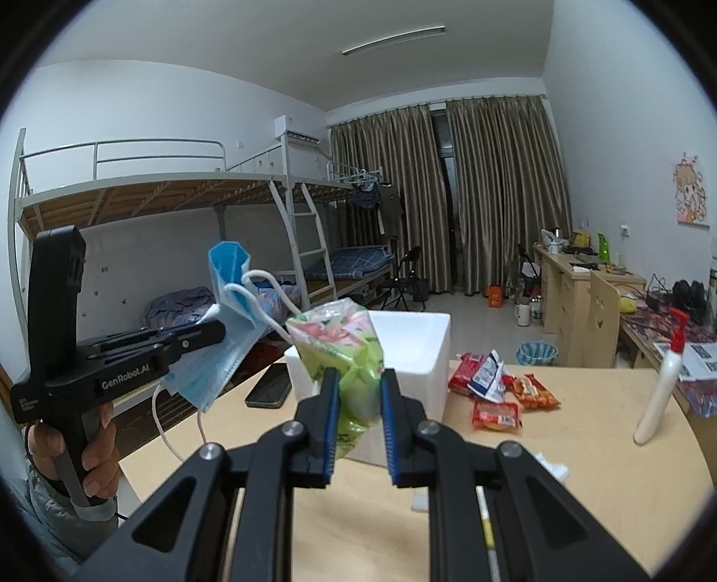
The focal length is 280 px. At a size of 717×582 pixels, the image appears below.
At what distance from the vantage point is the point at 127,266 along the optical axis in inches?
63.94

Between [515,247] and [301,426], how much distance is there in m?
3.671

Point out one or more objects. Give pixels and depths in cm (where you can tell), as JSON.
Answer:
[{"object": "foam box", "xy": [417, 354]}, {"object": "green flowered tissue pack", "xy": [345, 349], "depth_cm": 11.5}, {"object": "white pump bottle", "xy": [663, 390]}]

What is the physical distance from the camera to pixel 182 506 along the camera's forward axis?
0.151 ft

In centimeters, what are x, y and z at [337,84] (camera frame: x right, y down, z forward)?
(-29.6, -301.3, 285.3)

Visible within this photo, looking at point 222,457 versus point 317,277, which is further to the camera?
point 317,277

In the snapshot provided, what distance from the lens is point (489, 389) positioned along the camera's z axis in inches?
16.32

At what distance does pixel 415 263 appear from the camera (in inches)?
135.68

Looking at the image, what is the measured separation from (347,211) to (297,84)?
2.123m

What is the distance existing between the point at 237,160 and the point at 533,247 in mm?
3557

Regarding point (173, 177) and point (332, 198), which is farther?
point (332, 198)

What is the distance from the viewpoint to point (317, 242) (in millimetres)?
3798

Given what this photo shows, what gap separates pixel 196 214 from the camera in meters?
2.175

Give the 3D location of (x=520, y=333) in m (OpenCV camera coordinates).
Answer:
(1.500, 0.269, 2.231)

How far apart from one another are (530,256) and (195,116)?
421.7cm

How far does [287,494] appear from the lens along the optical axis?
0.181 feet

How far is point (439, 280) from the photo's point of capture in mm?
3694

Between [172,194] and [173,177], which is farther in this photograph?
[172,194]
